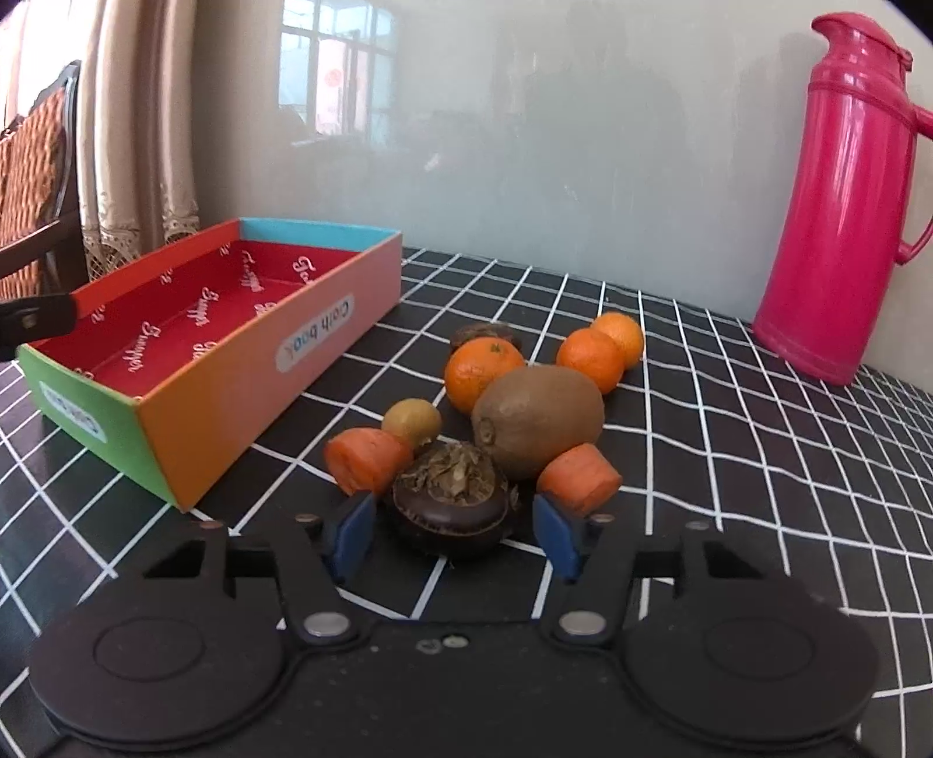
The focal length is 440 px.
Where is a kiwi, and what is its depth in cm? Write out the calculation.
Position in the image: (532, 414)
Edges: (510, 371), (559, 454)
Size in pixels = sqrt((559 - 510)^2 + (454 - 371)^2) = 96 px
Physical size ≈ 4.0 cm
Depth = focal length * physical size / size in pixels = 440 * 4.0 / 96 = 18.3 cm
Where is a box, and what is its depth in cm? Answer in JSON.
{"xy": [196, 343], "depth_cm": 26.1}
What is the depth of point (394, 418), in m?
0.188
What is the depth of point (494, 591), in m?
0.145
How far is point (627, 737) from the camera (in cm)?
3.4
